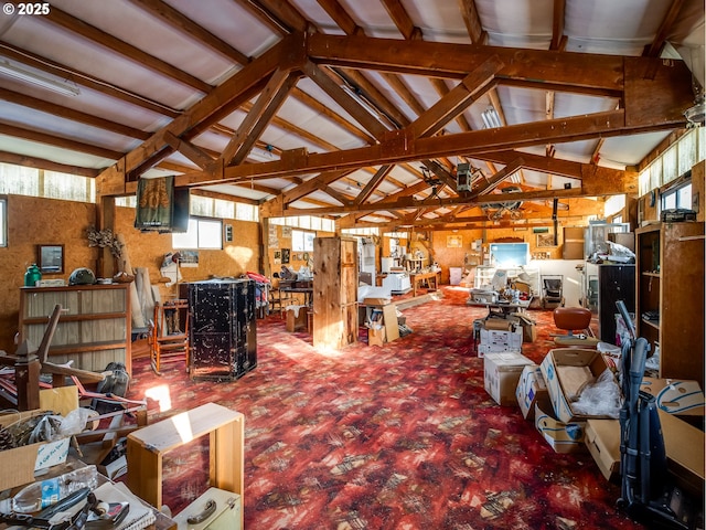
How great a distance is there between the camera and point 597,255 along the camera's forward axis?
5.18 metres

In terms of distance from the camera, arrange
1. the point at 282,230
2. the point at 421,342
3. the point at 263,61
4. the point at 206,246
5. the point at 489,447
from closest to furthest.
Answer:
the point at 489,447 < the point at 263,61 < the point at 421,342 < the point at 206,246 < the point at 282,230

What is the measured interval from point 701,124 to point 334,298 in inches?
181

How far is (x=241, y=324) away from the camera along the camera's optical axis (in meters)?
4.47

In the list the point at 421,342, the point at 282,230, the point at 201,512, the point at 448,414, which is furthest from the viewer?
the point at 282,230

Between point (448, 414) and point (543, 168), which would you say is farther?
point (543, 168)

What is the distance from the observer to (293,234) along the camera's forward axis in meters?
10.5

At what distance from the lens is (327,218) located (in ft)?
39.7

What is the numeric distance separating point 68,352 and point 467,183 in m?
6.22

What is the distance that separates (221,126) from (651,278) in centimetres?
603

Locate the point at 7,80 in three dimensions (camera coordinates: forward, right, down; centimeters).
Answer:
(353, -365, -195)

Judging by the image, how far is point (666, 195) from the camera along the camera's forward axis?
174 inches

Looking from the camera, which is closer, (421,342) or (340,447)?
(340,447)

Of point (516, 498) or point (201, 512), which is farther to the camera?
point (516, 498)

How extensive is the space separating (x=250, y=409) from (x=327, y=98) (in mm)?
4404

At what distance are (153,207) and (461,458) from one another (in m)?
4.99

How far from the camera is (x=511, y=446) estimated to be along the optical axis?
2.76 meters

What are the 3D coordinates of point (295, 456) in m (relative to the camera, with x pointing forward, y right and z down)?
(2.66, -0.46, 1.52)

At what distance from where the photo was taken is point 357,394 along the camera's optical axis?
3.86 meters

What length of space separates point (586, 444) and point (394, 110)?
5.04 meters

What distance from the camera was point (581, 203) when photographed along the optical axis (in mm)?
11867

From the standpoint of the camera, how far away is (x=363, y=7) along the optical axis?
10.6ft

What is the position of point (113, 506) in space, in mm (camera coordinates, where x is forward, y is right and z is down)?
(1237, -889, 893)
